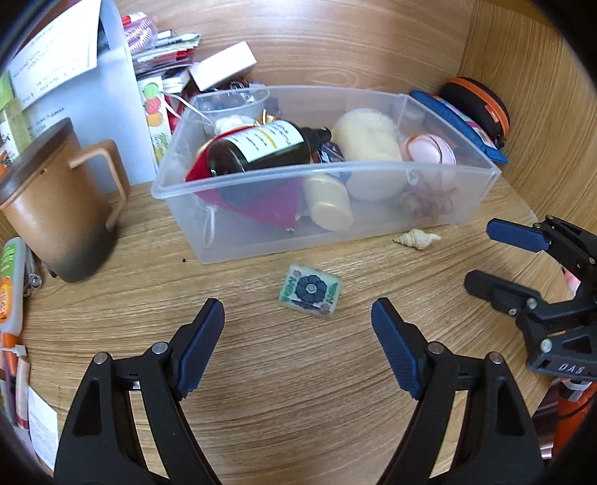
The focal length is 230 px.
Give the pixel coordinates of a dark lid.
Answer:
(36, 154)

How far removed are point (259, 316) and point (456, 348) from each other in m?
0.14

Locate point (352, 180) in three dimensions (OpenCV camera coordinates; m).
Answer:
(0.029, -0.032, 0.117)

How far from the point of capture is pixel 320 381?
0.11 m

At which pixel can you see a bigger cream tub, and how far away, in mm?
[368,140], 163 mm

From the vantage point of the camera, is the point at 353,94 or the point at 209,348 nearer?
the point at 209,348

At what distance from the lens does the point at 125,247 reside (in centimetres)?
15.6

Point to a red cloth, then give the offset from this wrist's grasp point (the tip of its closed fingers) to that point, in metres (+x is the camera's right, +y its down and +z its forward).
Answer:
[261,203], offset (-0.019, -0.054, -0.014)

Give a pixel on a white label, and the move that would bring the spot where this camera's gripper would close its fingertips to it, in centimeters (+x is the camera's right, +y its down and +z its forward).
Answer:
(258, 149), offset (-2.0, -8.2, -2.1)

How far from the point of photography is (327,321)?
0.14 metres

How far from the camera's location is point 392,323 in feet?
0.28

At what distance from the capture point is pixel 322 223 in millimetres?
146

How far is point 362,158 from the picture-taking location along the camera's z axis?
0.528 feet

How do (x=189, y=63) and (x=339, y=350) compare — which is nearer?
(x=339, y=350)

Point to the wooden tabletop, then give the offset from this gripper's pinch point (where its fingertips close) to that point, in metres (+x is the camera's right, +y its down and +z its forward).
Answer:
(299,392), offset (0.001, 0.049, -0.022)

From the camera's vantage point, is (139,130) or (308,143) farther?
(139,130)

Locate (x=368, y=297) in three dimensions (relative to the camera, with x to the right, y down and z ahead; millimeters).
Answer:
(48, 38, 147)

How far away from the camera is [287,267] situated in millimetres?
158

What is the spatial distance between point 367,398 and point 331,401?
21 millimetres

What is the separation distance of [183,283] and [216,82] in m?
0.21

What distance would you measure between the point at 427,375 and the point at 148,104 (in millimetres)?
276

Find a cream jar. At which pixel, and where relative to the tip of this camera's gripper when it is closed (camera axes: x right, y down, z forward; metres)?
[328, 203], offset (0.018, -0.056, -0.001)

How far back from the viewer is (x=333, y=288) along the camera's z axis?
0.14 m
